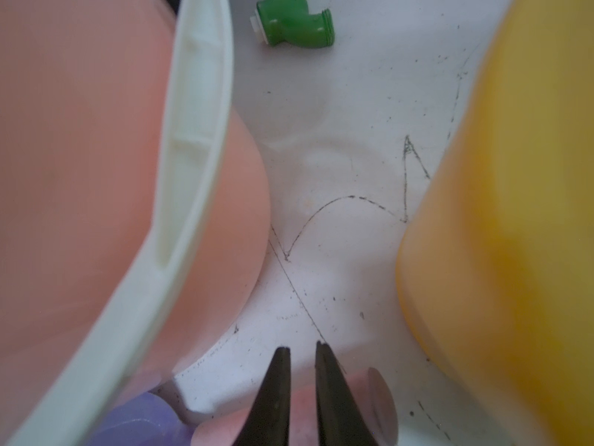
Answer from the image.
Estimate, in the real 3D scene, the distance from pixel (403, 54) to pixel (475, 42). Around 4.2 centimetres, point to point.
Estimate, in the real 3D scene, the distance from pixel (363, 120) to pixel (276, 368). Around 14.2 centimetres, point to point.
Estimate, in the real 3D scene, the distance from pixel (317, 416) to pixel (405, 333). Around 6.0 centimetres, point to point.
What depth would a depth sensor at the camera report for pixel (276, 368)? Pixel (276, 368) sits about 8.1 centimetres away.
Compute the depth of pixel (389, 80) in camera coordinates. Somewhere near 16.2 centimetres.
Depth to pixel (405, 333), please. Close to 12.6 centimetres.
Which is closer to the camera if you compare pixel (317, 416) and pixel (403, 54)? The nearer one is pixel (317, 416).
